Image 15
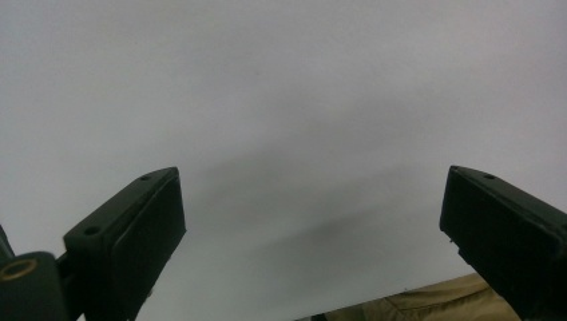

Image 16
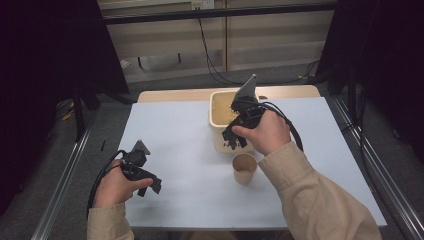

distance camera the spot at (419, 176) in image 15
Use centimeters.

16 cm.

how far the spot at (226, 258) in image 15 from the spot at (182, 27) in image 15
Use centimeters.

12 cm.

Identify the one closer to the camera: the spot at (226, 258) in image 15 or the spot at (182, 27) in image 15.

The spot at (182, 27) in image 15.

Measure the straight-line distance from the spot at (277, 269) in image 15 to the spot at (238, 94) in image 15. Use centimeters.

10 cm.

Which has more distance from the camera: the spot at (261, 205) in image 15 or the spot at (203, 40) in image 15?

The spot at (261, 205) in image 15.

